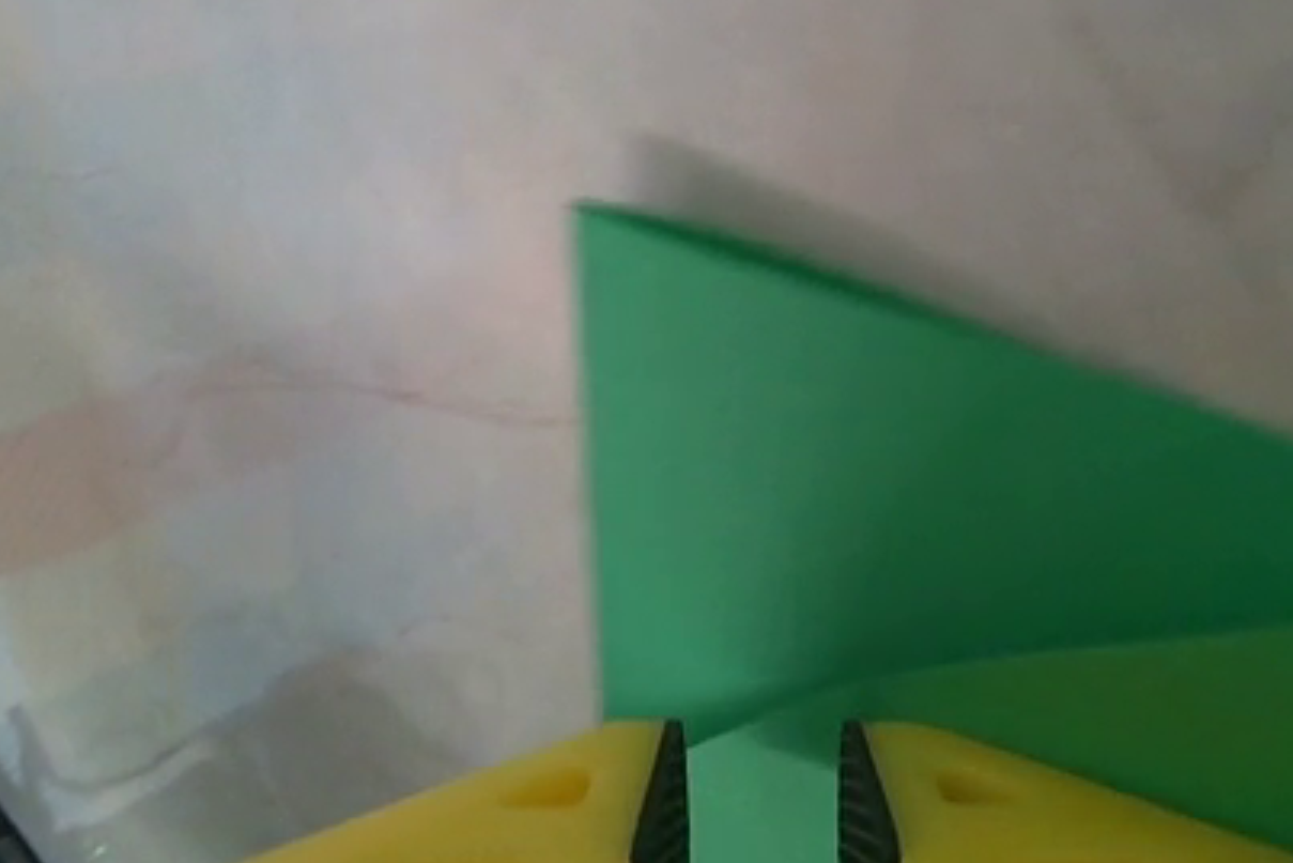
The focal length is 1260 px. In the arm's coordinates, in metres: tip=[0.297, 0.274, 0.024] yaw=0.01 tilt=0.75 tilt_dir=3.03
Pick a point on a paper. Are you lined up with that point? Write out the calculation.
Paper: at (874, 511)
Going straight down, the gripper lands at: (833, 728)
Offset right in the picture ≈ 0.003 m
Offset up in the picture ≈ 0.021 m
Picture right, in the arm's axes = (cos(yaw), sin(yaw)) = (cos(0.01), sin(0.01)) = (1.000, 0.010)
Picture up, in the arm's axes = (-sin(yaw), cos(yaw)) = (-0.010, 1.000)
Move = offset right × picture right + offset up × picture up = 0.003 × (1.000, 0.010) + 0.021 × (-0.010, 1.000) = (0.003, 0.021) m
Goal = tip + move = (0.297, 0.274) + (0.003, 0.021) = (0.300, 0.295) m
Length of the move = √(0.003² + 0.021²) = 0.021 m
Lined up (within 0.02 m)? 0.021 ≥ 0.02, so no
